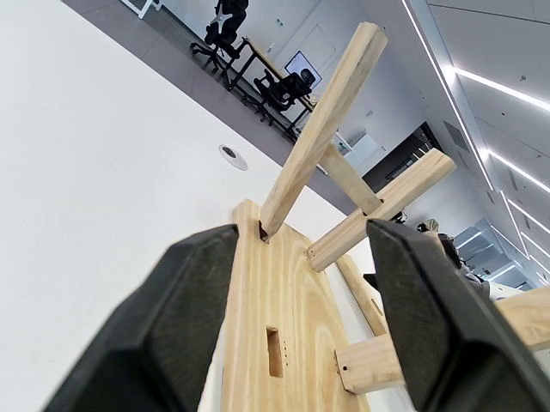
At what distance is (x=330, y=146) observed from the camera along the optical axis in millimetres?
279

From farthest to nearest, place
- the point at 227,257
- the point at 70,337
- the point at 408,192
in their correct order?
the point at 408,192
the point at 70,337
the point at 227,257

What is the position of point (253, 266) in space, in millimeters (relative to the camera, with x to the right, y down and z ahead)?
(-36, 46, 253)

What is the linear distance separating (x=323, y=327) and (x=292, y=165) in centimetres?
17.3

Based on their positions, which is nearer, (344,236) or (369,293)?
(344,236)

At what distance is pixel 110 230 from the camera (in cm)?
19.4

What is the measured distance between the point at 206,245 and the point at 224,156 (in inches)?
15.44

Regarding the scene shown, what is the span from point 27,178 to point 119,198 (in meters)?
0.058

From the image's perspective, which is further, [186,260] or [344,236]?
[344,236]

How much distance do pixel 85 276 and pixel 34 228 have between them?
4.2 cm

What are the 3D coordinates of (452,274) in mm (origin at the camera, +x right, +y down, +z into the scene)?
(38, 13, 62)

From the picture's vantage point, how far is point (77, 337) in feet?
0.456

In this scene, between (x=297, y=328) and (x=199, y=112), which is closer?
(x=297, y=328)

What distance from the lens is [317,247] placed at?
0.358m

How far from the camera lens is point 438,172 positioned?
0.314 m

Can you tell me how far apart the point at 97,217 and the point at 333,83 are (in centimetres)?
22.7

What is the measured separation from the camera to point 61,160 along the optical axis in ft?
0.669

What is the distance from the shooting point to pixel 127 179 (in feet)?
0.797

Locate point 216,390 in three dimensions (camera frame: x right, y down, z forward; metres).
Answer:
(-0.047, 0.109, 0.166)

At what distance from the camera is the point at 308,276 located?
1.075 feet

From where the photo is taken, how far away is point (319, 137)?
0.253 meters

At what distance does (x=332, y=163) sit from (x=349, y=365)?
0.203 m

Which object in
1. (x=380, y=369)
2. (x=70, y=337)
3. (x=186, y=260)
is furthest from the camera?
(x=380, y=369)
